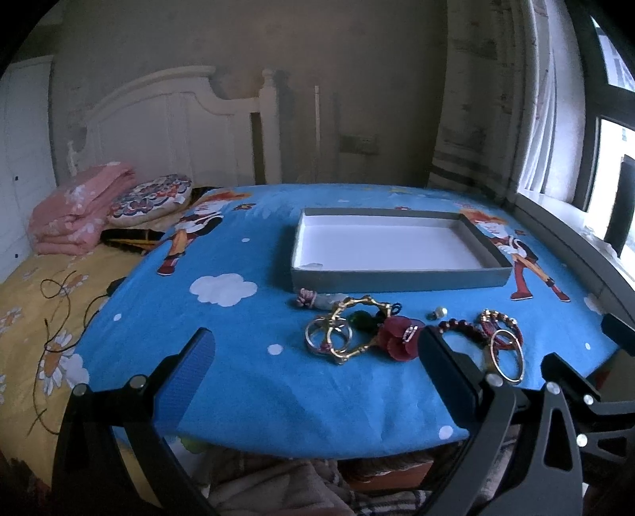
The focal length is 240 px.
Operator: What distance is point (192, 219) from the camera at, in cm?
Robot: 44.6 cm
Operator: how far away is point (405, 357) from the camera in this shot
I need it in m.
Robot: 0.190 m
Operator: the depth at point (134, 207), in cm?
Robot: 65.5 cm
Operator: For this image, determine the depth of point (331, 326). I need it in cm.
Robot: 19.9 cm
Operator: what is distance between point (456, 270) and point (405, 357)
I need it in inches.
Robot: 5.1 in
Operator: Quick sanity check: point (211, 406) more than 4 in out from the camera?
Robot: Yes
